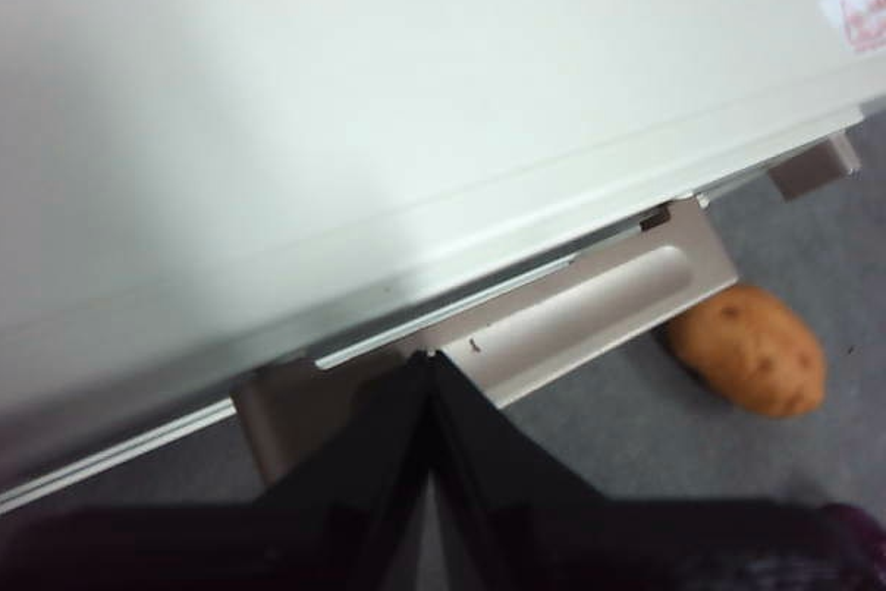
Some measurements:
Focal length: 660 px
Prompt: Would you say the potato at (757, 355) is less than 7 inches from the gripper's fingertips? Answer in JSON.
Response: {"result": false}

